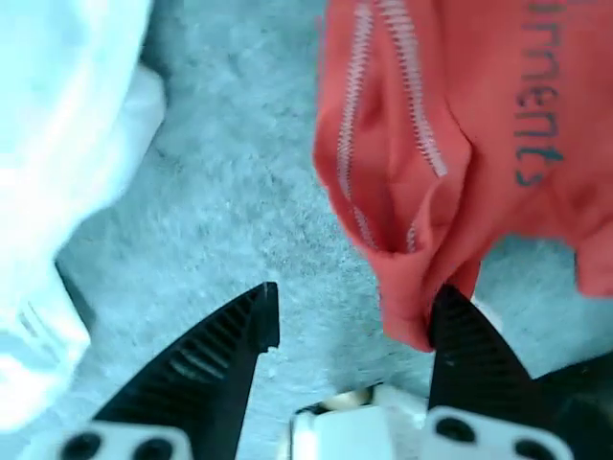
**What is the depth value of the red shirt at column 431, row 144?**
5.3 in from the camera.

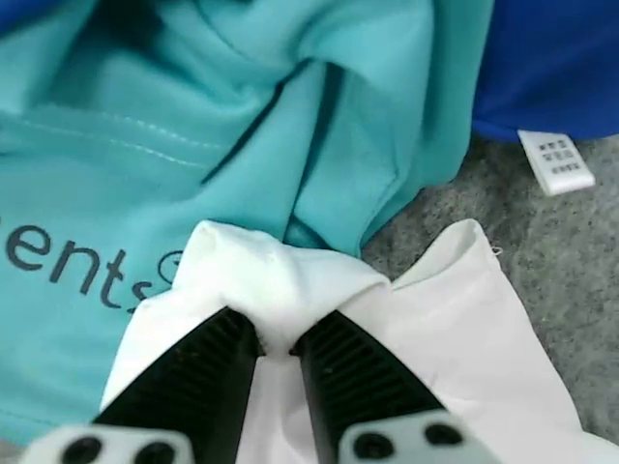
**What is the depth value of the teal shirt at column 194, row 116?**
3.6 in from the camera.

